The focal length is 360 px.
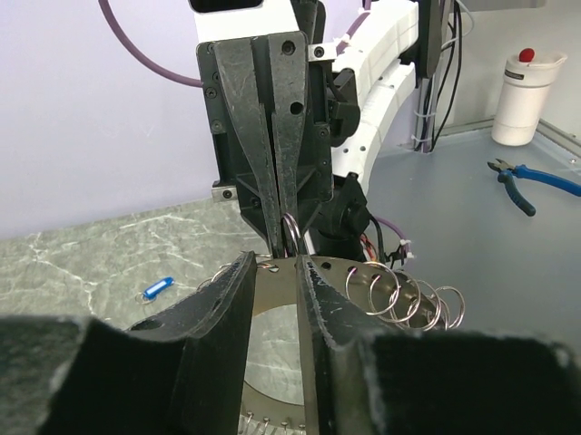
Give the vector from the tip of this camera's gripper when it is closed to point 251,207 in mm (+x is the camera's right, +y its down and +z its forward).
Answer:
(-17, -25, 68)

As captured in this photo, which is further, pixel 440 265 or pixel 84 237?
pixel 84 237

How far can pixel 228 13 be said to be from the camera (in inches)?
7.77

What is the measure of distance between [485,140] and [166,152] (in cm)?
65.9

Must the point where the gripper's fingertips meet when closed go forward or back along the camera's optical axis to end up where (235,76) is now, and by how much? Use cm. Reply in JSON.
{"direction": "forward", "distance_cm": 3.6}

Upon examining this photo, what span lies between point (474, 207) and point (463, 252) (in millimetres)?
112

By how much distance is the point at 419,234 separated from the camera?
56.3 centimetres

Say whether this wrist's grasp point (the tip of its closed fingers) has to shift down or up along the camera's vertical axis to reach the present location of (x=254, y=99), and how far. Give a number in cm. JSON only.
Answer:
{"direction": "up", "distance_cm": 8.0}

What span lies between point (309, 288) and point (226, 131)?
0.444ft

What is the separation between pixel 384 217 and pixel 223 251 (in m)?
0.278

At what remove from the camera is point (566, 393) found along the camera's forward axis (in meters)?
0.031

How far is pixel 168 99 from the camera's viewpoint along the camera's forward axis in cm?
63.8

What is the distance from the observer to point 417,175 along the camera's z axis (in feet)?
2.246

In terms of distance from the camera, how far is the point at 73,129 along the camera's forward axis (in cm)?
64.5

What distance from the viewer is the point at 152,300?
1.762 feet

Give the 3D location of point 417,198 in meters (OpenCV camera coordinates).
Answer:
(0.228, -0.039, 0.632)

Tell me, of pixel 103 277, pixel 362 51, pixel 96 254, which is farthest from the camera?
pixel 96 254

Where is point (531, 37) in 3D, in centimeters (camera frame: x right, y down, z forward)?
(50.8, -38.3, 73.7)

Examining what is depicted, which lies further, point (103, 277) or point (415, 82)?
point (103, 277)

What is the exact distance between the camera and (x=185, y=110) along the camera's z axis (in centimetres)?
65.6

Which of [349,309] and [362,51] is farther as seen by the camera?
[362,51]

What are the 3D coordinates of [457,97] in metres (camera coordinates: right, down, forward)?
(0.379, -0.277, 0.798)

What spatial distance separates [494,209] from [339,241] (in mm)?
293

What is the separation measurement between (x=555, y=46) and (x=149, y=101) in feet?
2.775

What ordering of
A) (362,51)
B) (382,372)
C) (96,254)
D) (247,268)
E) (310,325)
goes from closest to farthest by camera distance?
(382,372), (310,325), (247,268), (362,51), (96,254)

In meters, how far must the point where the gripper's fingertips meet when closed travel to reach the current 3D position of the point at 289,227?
0.019

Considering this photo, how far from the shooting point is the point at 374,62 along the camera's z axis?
0.392 m
